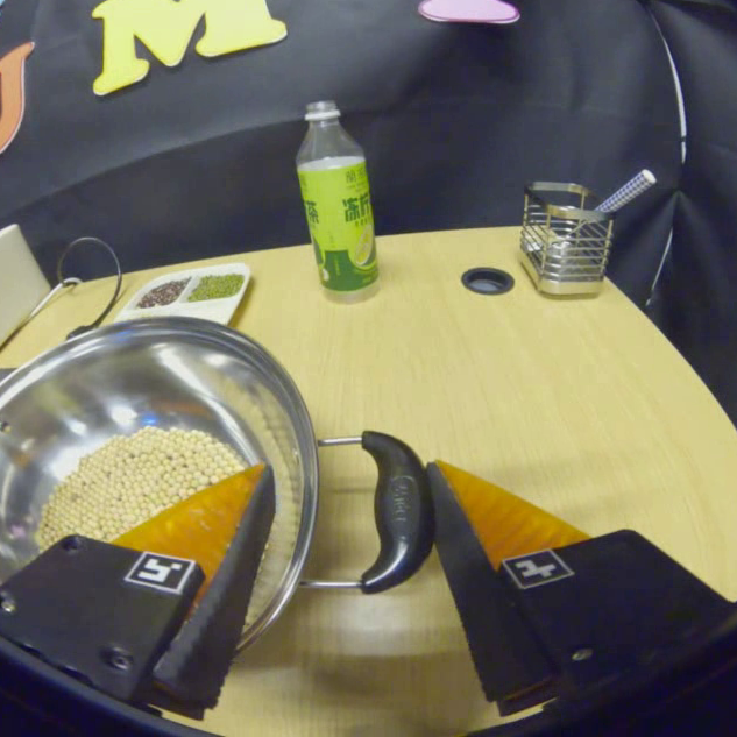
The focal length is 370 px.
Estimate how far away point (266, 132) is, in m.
0.51
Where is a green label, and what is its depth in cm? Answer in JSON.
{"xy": [334, 188], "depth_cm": 29.6}
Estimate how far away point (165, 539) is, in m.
0.08
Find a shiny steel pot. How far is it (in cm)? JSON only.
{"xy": [154, 371], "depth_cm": 23.4}
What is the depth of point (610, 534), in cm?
6.6
